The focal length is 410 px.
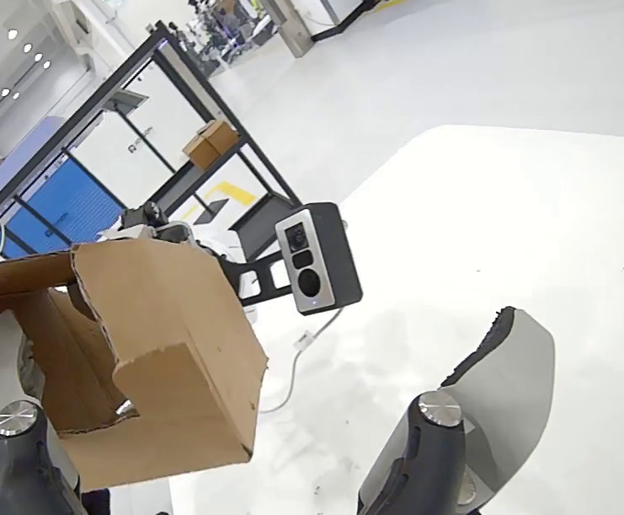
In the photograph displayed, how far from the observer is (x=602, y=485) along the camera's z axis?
250 millimetres

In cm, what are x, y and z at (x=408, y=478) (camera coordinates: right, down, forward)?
(1.7, 4.0, 7.3)

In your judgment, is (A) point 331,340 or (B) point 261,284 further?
(A) point 331,340

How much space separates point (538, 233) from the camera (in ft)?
1.353

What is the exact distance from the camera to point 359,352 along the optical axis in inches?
16.99

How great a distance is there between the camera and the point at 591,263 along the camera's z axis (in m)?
0.360

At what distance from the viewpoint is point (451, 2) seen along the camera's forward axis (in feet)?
10.391

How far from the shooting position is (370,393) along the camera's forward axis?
15.23 inches

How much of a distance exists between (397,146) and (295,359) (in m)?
1.850

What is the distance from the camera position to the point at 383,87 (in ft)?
9.239

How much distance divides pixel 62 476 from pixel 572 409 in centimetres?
31.8

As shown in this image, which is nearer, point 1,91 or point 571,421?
point 571,421

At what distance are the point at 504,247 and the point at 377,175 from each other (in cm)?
28.4

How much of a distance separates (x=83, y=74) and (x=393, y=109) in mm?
4432

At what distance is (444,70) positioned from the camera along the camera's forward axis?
2453mm

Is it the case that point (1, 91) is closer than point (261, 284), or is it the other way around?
point (261, 284)

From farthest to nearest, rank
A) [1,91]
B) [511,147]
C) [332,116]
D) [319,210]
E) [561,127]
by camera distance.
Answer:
[1,91] > [332,116] > [561,127] > [511,147] > [319,210]

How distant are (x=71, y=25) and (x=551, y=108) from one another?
5.347 meters

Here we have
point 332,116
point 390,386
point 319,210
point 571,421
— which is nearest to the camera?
point 319,210

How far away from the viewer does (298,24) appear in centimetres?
448.8

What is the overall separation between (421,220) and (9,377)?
486 millimetres

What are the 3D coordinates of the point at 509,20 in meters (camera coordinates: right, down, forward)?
(1.052, -1.269, 2.411)

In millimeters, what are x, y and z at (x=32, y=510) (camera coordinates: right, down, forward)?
(-49, 44, 60)
